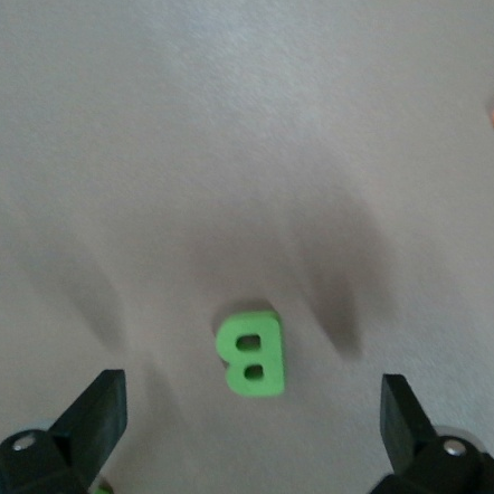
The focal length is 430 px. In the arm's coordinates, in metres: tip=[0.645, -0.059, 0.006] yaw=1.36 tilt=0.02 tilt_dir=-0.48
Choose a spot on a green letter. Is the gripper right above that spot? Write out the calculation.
Green letter: pixel (249, 343)
Going straight down, the gripper lands at: (254, 393)
Error right in the image ≈ -0.002 m
Error up in the image ≈ 0.018 m
Image right, in the arm's axes = (cos(yaw), sin(yaw)) = (cos(1.36), sin(1.36)) = (0.209, 0.978)
Image up, in the arm's axes = (-sin(yaw), cos(yaw)) = (-0.978, 0.209)
Move = error right × image right + error up × image up = -0.002 × (0.209, 0.978) + 0.018 × (-0.978, 0.209) = (-0.018, 0.002) m
New position = tip + move = (0.645, -0.059) + (-0.018, 0.002) = (0.627, -0.057) m
Distance to move = √((-0.018)² + 0.002²) = 0.018 m
Lined up (within 0.02 m)? 0.018 < 0.02, so yes
